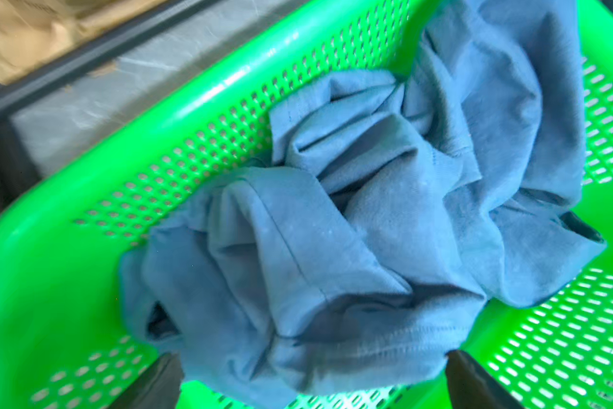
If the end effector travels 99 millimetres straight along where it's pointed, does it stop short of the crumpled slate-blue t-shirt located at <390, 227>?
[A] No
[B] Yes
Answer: A
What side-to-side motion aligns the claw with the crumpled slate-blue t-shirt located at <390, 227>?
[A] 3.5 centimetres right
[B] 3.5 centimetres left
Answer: A
